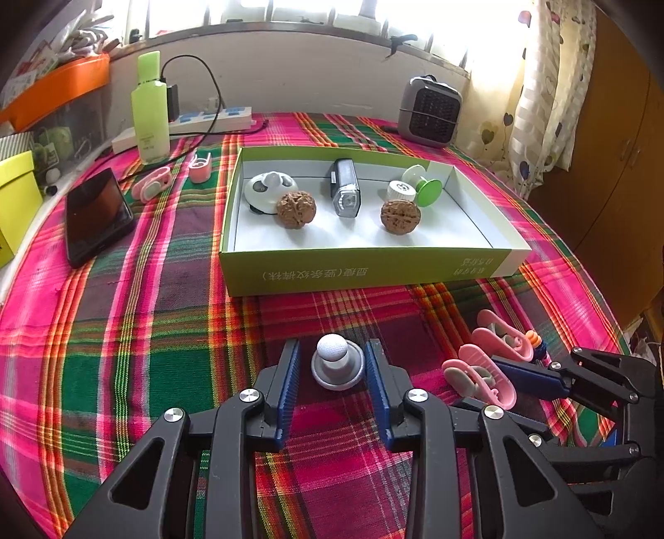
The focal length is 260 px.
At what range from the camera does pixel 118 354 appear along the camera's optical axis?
0.10 metres

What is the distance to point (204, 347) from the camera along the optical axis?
0.12 meters

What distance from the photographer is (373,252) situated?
0.446 feet

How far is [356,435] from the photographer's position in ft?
0.34

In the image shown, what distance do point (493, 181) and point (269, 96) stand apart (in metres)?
0.50

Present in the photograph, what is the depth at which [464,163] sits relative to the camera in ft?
1.33

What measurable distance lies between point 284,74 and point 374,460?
0.65 m

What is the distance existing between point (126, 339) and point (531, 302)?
1.027ft

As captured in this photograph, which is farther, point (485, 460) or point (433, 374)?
point (433, 374)

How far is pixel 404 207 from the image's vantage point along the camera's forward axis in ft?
0.61

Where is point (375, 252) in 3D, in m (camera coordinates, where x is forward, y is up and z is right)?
(0.136, 0.016, 0.023)

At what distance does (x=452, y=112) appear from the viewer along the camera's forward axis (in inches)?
14.22

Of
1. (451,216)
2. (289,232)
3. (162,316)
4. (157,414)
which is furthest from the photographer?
(451,216)

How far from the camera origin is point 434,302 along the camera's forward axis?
0.539ft

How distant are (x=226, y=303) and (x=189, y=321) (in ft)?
0.08

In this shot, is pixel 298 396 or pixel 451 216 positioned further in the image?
pixel 451 216

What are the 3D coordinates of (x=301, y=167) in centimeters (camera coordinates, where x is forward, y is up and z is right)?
(23.3, 11.2, -3.0)

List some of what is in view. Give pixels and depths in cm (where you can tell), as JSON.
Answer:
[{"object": "black phone", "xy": [97, 216]}, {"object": "green bottle", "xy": [150, 111], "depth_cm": 19.7}, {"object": "power strip", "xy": [211, 118], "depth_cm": 31.0}, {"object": "grey heater", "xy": [429, 110], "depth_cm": 36.1}, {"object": "green spool", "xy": [427, 189], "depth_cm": 22.4}, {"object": "bike light", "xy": [345, 192], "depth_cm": 18.9}]
